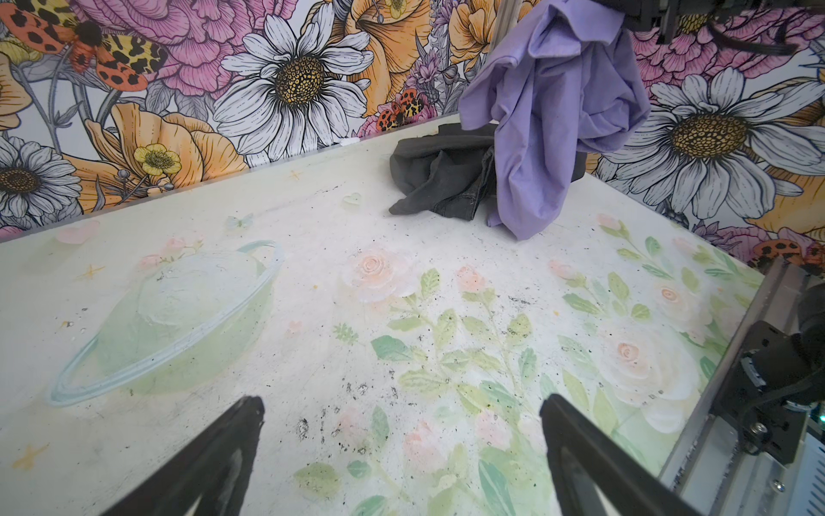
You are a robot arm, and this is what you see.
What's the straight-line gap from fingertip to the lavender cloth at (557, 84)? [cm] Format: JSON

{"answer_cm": 43.7}

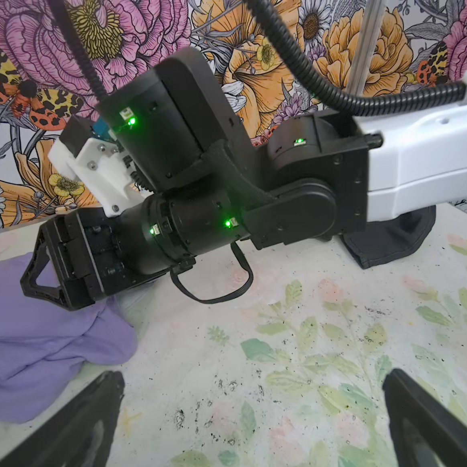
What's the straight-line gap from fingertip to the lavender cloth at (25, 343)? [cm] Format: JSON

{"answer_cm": 37.3}

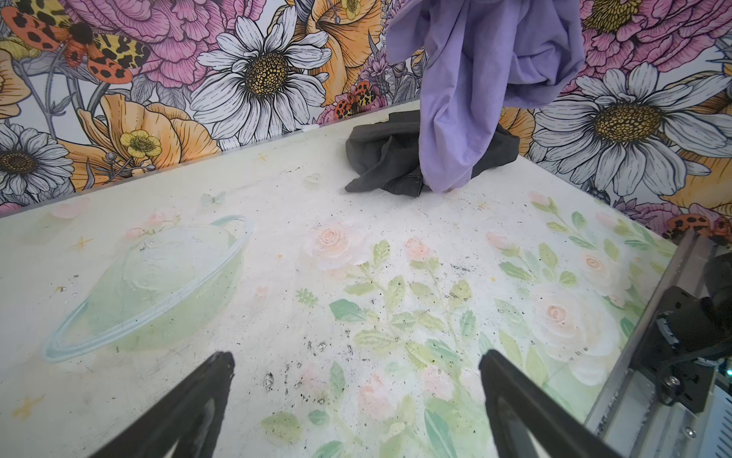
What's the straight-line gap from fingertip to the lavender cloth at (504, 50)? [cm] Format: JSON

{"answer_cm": 39.1}

